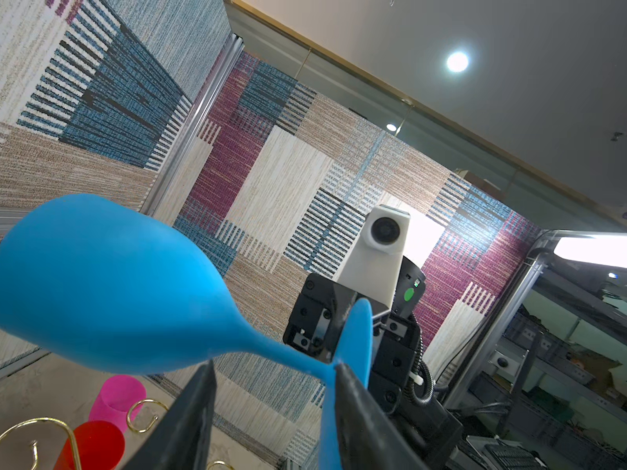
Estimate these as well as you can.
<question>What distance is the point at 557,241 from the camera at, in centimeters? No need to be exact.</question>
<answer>78 centimeters.</answer>
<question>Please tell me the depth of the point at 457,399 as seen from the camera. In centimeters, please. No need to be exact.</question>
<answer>83 centimeters.</answer>
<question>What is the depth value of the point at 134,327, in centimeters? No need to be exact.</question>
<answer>11 centimeters.</answer>
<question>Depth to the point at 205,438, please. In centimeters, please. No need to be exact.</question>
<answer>8 centimeters.</answer>
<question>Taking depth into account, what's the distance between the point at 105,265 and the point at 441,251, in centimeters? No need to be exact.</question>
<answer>84 centimeters.</answer>
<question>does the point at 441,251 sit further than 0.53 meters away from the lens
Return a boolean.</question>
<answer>True</answer>
